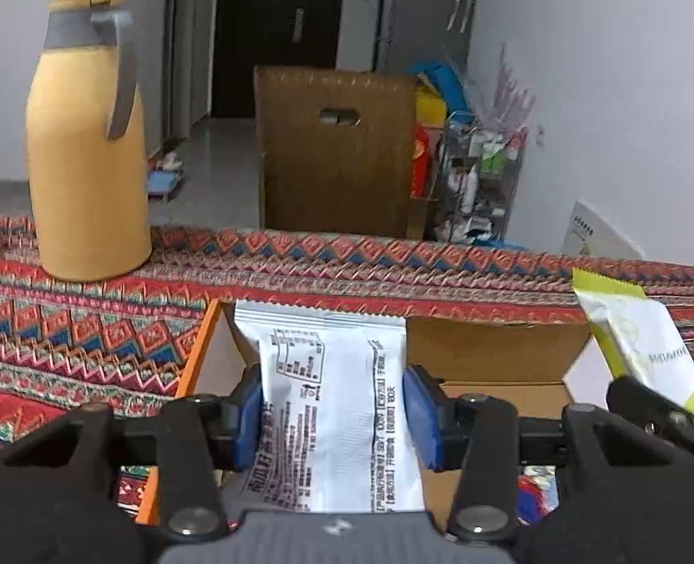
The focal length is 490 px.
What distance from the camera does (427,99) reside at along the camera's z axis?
249.2 cm

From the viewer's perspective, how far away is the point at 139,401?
354 millimetres

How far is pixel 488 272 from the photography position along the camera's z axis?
60.9cm

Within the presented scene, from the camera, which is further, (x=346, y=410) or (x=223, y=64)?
(x=223, y=64)

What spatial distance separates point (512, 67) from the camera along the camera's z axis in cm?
208.1

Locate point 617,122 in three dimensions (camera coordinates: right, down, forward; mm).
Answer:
(824, -472, 1277)

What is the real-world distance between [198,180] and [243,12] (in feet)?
7.187

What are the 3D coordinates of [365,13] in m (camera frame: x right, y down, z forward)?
(0.179, -2.535, 4.182)

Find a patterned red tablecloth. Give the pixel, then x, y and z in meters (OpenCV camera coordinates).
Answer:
(18, 330), at (-0.317, 0.051, 0.400)

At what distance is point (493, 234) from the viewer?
2.182 metres

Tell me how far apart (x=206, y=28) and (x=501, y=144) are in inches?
134.29

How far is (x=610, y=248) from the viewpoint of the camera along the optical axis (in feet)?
4.320

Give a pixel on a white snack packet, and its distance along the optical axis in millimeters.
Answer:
(328, 396), 142 millimeters

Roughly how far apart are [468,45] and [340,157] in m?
2.141

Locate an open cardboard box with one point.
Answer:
(500, 350)

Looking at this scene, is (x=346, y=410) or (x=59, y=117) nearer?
(x=346, y=410)

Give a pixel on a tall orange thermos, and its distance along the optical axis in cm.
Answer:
(88, 146), 42.8 cm

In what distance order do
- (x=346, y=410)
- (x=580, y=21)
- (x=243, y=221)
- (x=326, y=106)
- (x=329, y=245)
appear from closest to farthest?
1. (x=346, y=410)
2. (x=329, y=245)
3. (x=326, y=106)
4. (x=580, y=21)
5. (x=243, y=221)

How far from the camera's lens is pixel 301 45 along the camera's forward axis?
4.333 meters

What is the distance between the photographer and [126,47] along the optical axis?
1.247ft

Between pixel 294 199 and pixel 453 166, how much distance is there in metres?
1.181

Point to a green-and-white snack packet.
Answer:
(645,350)
